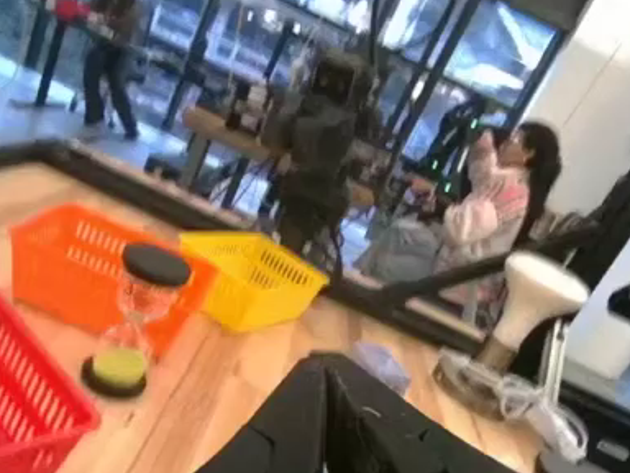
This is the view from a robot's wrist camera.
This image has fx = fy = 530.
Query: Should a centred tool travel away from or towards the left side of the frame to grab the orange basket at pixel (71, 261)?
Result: towards
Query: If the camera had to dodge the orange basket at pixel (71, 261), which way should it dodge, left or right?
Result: right
